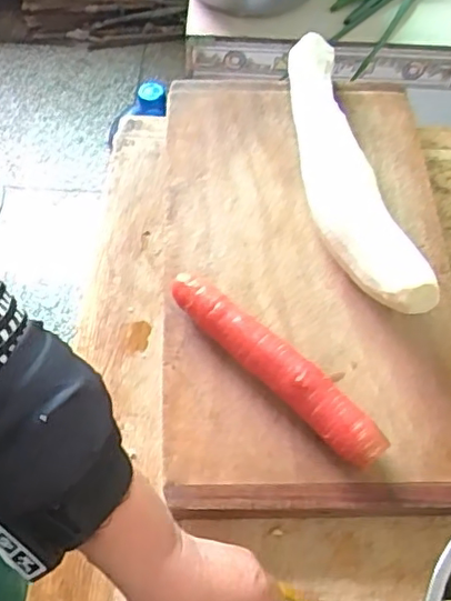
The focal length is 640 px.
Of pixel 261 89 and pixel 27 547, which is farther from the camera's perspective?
pixel 261 89

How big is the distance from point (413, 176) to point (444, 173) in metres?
0.064

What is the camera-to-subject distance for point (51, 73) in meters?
1.861

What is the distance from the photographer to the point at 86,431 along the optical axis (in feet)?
1.027

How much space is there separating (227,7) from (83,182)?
2.651 feet

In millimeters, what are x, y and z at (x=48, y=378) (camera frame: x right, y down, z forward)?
(-87, 38, 309)

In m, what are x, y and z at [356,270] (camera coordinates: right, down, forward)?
(0.101, -0.023, 0.498)

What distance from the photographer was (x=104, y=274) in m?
0.571

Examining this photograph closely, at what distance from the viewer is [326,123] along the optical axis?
575 millimetres

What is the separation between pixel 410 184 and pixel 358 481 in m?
0.282

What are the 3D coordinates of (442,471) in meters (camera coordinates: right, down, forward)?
(0.153, 0.121, 0.456)

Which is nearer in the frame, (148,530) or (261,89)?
(148,530)

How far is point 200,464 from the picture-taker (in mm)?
452

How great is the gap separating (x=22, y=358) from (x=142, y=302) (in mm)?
256

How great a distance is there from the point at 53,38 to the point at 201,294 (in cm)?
171.0

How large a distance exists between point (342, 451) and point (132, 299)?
8.93 inches

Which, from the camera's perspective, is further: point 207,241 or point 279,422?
point 207,241

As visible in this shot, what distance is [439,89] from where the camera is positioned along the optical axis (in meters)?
0.989

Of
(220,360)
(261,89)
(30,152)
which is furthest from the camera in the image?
(30,152)

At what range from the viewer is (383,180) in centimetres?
59.8

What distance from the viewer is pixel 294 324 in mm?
511

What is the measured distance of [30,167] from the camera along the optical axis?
167.4 centimetres

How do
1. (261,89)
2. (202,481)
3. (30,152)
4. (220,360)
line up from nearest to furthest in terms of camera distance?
(202,481)
(220,360)
(261,89)
(30,152)
